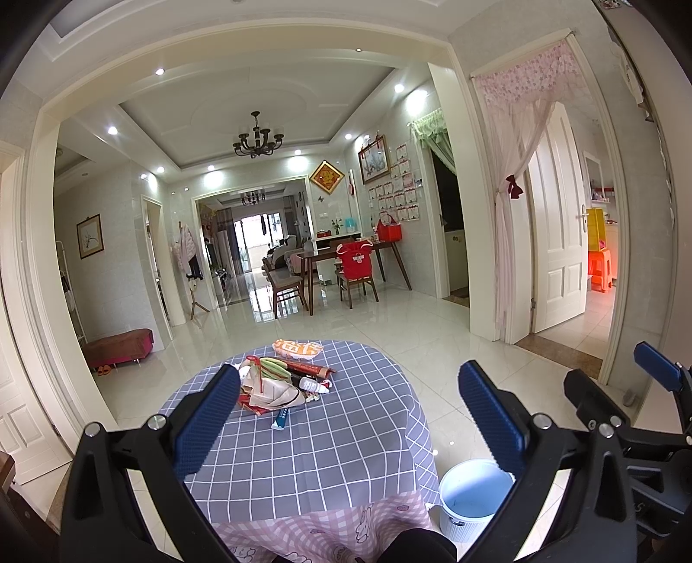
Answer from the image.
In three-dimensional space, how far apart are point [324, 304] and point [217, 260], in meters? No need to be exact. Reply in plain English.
Straight-line distance, point [324, 304] to point [217, 260]: 2.74 meters.

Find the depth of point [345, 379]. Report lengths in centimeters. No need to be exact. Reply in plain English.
The camera is separated from point [345, 379] by 54 centimeters.

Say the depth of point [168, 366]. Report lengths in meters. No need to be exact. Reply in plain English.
From the lens, point [168, 366] is about 2.28 meters away.

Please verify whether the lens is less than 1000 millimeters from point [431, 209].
No.

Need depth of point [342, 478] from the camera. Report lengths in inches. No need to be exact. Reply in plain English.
Relative to the camera, point [342, 478] sits at a depth of 11 inches.

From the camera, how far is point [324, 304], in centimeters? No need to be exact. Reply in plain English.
Seen from the camera, point [324, 304] lies at a depth of 372 centimeters.

